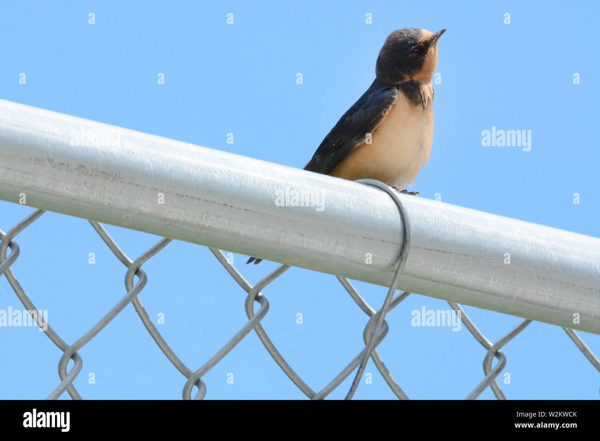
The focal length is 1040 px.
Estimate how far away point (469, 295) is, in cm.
31.1
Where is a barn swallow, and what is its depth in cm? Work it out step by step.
Pixel: (386, 117)
Endpoints: (255, 263), (442, 29)
Size in the image = √((442 - 255)² + (263 - 29)²) = 300 px
Physical size ≈ 15.0 cm
Distance = focal length × physical size / size in the image = 1040 × 15.0 / 300 = 52.0 cm
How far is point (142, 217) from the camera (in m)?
0.288
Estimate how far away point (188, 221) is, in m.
0.290
